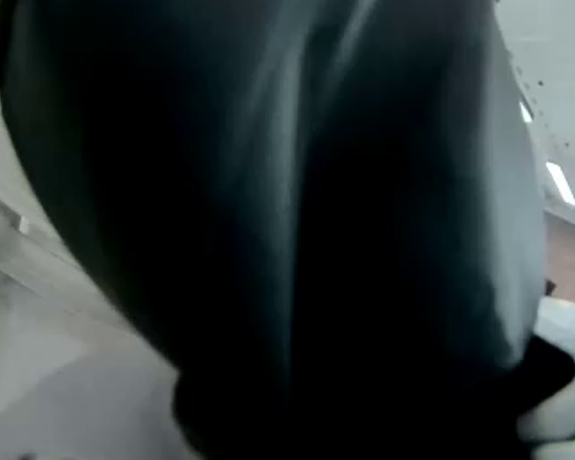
Looking at the spot at pixel column 549, row 138 and the spot at pixel column 523, row 54, what sits nearer the lens is the spot at pixel column 523, row 54.
Measured from the camera, the farther of the spot at pixel column 565, row 187 and the spot at pixel column 563, row 72 is the spot at pixel column 565, row 187.
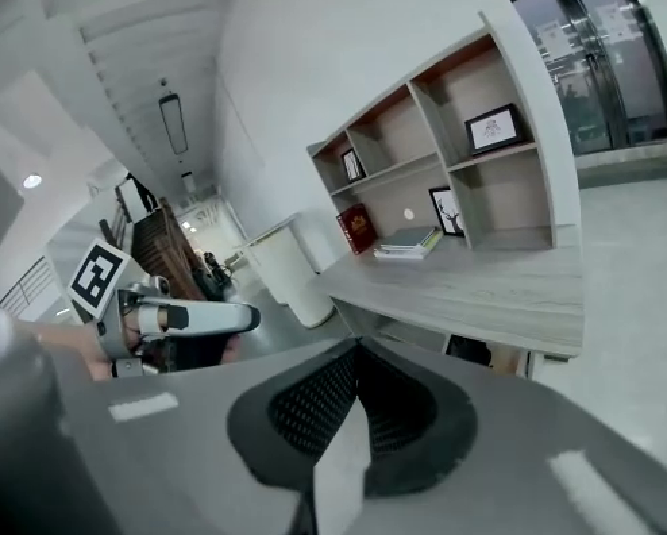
Looking at the spot at pixel column 261, row 293 and the spot at pixel column 411, row 269, what sits nearer the lens is the spot at pixel column 411, row 269.
Measured from the camera, the farther of the spot at pixel column 394, row 273 and the spot at pixel column 543, row 200 is the spot at pixel column 394, row 273.
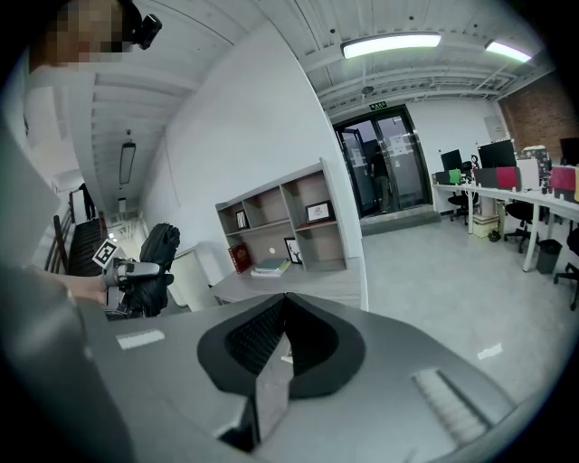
Looking at the spot at pixel column 323, row 134 and the spot at pixel column 370, row 259, what sits nearer the lens is the spot at pixel column 323, row 134.
Measured from the camera, the farther of the spot at pixel column 370, row 307 and the spot at pixel column 366, row 307 is the spot at pixel column 370, row 307.
